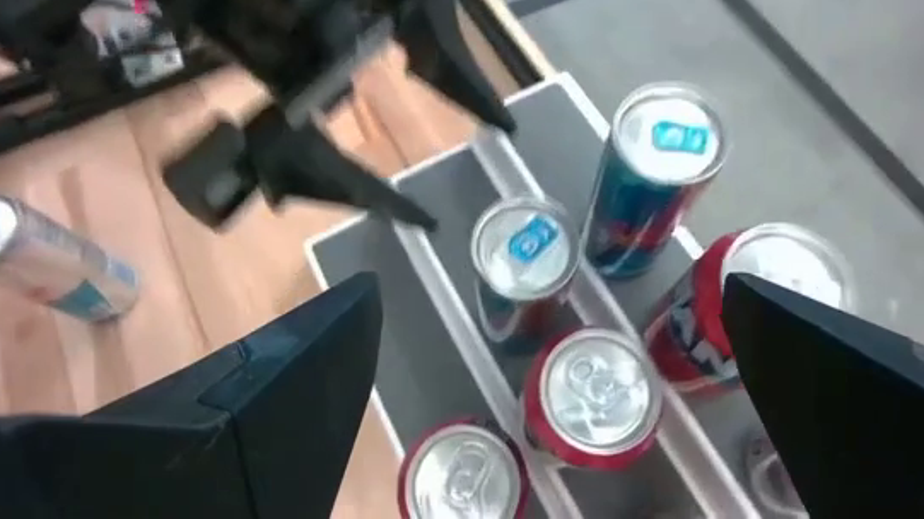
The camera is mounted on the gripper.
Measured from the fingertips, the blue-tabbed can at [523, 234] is 0.157 m away.
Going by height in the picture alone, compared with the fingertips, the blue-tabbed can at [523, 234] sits higher.
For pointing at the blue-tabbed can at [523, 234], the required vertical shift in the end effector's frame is down.
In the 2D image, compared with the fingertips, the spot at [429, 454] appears lower.
